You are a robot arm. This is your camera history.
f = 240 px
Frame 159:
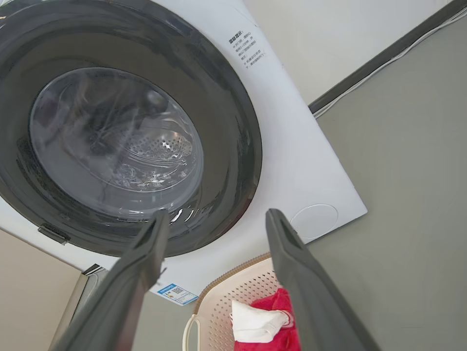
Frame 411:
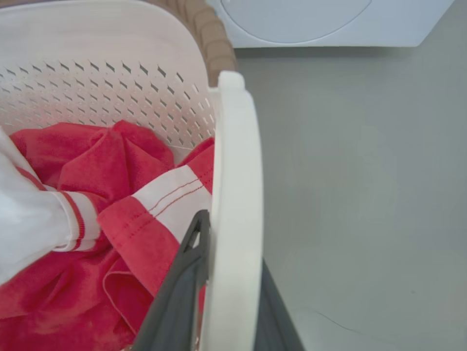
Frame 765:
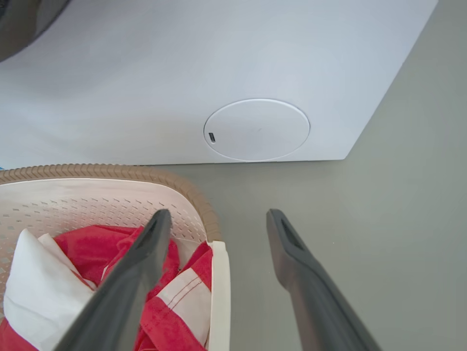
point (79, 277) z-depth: 0.216 meters
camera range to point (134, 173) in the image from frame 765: 0.196 meters
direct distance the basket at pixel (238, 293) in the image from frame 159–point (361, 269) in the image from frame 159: 0.261 meters
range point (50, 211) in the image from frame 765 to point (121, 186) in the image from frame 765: 0.109 meters
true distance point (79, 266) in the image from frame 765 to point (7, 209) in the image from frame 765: 0.095 meters
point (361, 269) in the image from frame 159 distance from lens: 0.495 meters
